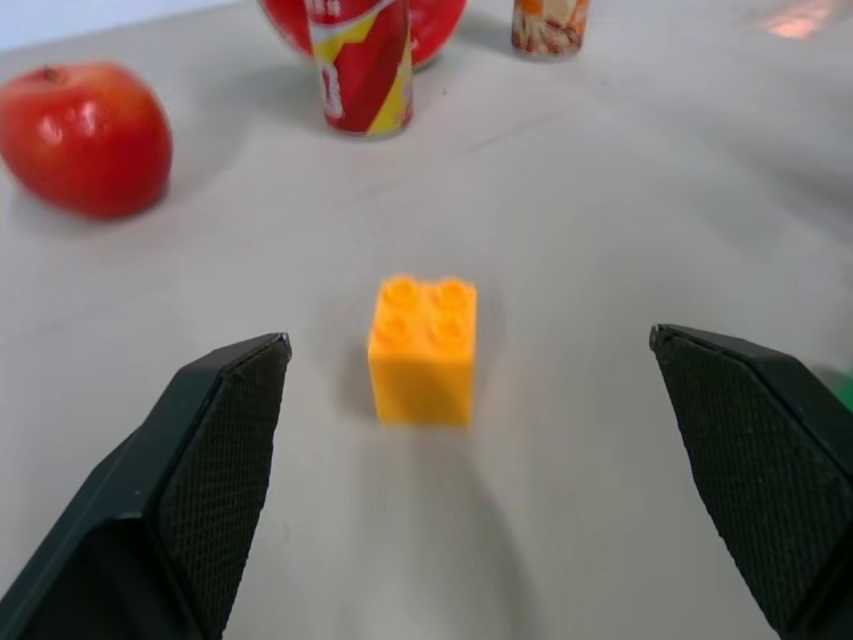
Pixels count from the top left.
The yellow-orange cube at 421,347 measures 0.030 m across.
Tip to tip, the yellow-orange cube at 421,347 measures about 0.046 m.
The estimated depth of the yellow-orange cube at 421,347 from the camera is 0.151 m.
